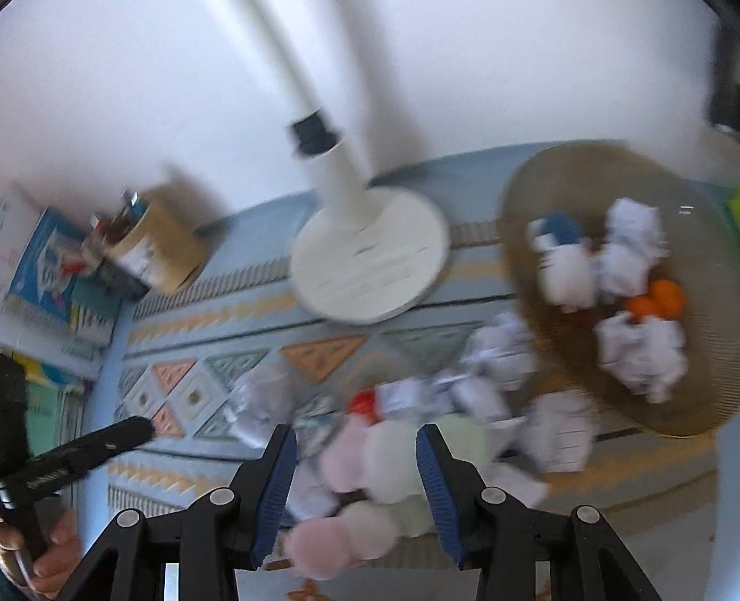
Camera distance of point (458,77)?
[a] 0.07m [b] 0.04m [c] 0.13m [d] 0.25m
Answer:
[d] 0.25m
Would you say point (606,387) or point (187,354) is farther from the camera?
[a] point (606,387) [b] point (187,354)
Answer:
[b] point (187,354)
What's the distance to point (169,116) from the camera position?
[a] 0.25m [b] 0.16m [c] 0.61m [d] 0.39m
Answer:
[a] 0.25m
How far is point (458,77) located from point (169,116)?
[a] 0.40m [b] 0.28m
Answer:
[b] 0.28m
Is it the case that point (225,574) lies farther from the camera than point (243,226)?
[a] Yes [b] No
Answer:
[b] No
Length of the straight line joining point (225,574) and point (198,307)?
[a] 0.65m [b] 0.37m
Answer:
[b] 0.37m
